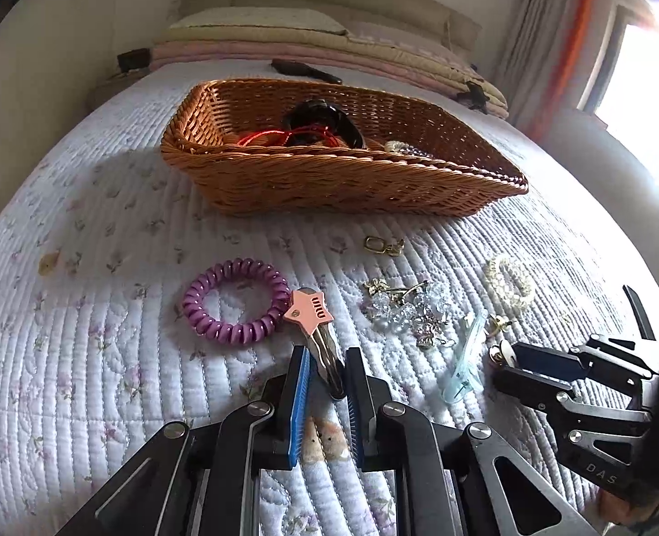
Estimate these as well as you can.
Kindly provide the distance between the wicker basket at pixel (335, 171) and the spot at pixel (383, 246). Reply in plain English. The distance is about 6.5 cm.
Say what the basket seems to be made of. Woven brown wicker
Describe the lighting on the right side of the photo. Bright daylight comes in through a window at the right, which looks washed out.
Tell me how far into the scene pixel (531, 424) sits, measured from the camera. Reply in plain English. About 11.8 cm from the camera.
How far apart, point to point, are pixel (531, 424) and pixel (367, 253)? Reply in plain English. Just about 15.7 cm.
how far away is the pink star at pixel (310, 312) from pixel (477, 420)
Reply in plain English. Just about 10.6 cm.
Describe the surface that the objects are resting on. They are on a bed covered with a pale quilted bedspread with a small floral pattern.
